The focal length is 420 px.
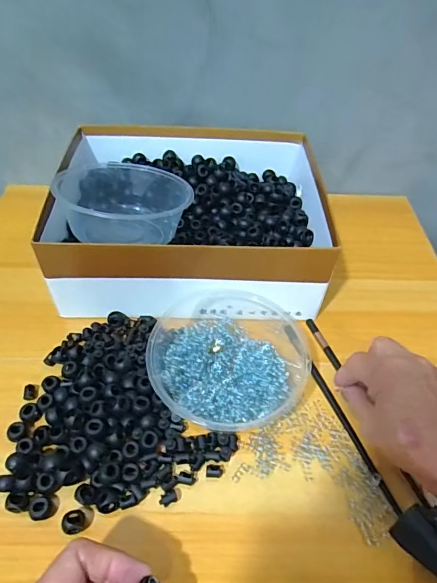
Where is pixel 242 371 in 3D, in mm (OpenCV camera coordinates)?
(23, 76, 398)

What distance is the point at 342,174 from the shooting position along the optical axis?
0.602 meters

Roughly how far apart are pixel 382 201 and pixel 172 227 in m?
0.341

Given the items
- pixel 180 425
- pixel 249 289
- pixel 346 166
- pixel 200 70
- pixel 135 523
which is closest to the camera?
pixel 135 523

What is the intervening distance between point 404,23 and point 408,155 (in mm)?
169

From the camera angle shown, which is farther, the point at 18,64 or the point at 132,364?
the point at 18,64

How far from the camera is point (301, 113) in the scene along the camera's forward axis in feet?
1.791

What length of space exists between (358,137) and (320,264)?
0.261 m

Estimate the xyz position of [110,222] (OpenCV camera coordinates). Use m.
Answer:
(-0.121, -0.077, 0.467)

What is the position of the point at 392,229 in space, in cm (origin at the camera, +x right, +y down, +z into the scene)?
(24.6, -8.7, 59.2)

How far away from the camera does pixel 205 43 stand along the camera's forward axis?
1.591ft

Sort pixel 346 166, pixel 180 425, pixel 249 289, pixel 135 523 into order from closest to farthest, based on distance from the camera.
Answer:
pixel 135 523
pixel 180 425
pixel 249 289
pixel 346 166

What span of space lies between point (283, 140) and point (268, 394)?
1.097ft

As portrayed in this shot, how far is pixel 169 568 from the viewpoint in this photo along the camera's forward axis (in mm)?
314

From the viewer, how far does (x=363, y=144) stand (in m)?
0.573

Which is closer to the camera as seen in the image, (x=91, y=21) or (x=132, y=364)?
(x=132, y=364)

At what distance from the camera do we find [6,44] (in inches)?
18.42

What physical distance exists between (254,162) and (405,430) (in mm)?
391

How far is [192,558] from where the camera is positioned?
319mm

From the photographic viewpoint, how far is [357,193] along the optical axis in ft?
2.063

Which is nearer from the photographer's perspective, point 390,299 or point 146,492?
point 146,492

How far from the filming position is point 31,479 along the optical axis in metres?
0.338

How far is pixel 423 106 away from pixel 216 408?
1.529 feet
